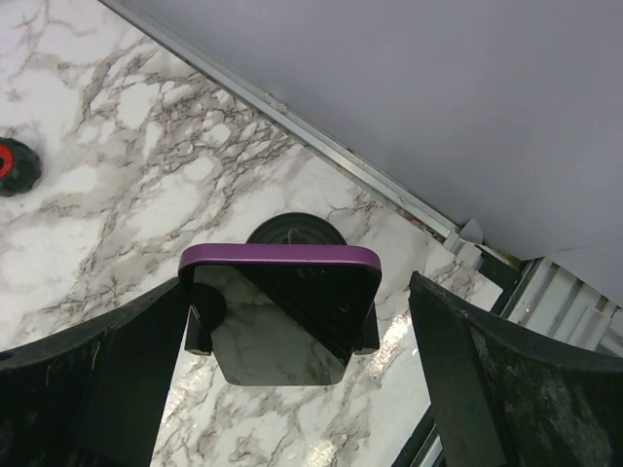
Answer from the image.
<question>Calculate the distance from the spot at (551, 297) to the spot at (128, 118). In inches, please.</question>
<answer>About 19.2 inches, straight-line.</answer>
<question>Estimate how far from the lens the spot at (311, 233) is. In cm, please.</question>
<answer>It's roughly 38.6 centimetres from the lens.</answer>
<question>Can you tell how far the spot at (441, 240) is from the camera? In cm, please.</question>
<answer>Looks like 41.8 centimetres.</answer>
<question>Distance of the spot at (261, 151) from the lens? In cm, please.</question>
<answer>That's 40.9 centimetres.</answer>
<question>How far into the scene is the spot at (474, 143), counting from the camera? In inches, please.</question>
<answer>Looks like 12.1 inches.</answer>
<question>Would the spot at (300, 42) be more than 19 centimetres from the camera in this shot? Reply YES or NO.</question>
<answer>YES</answer>
